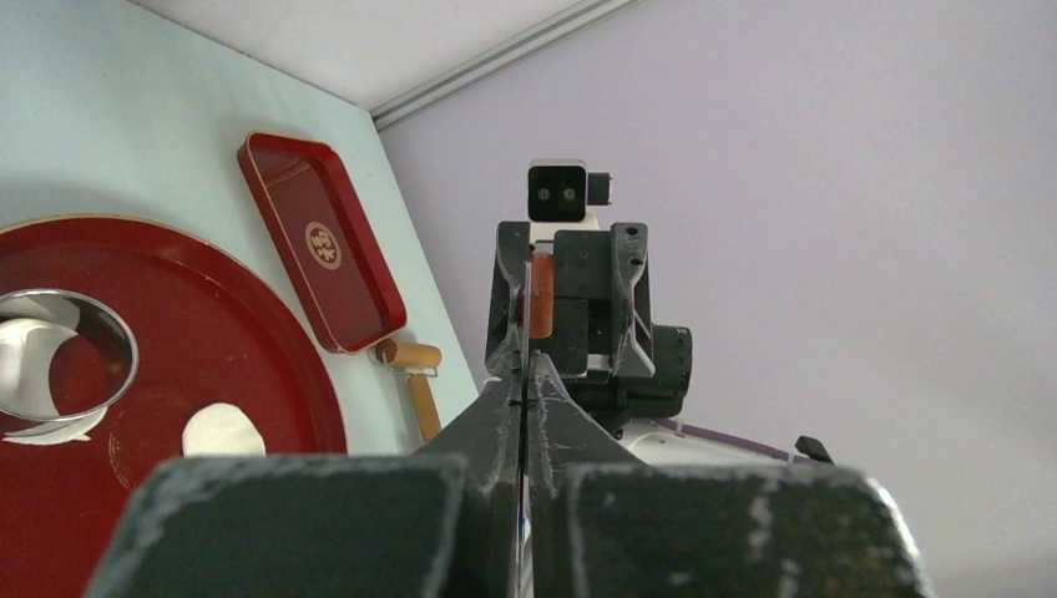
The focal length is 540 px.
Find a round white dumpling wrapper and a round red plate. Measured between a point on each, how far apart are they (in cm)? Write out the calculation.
Round white dumpling wrapper: at (222, 432), depth ~ 37.9 cm
Round red plate: at (226, 345), depth ~ 41.5 cm
Difference across the image ~ 6.2 cm
Depth difference = 41.5 - 37.9 = 3.6 cm
Straight-line distance = sqrt(difference across the image**2 + depth difference**2) = sqrt(6.2**2 + 3.6**2) = 7.2 cm
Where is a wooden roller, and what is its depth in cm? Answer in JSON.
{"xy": [405, 355], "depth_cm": 61.5}
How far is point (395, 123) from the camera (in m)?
0.88
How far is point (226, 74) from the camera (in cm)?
53.9
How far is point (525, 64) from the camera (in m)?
0.82
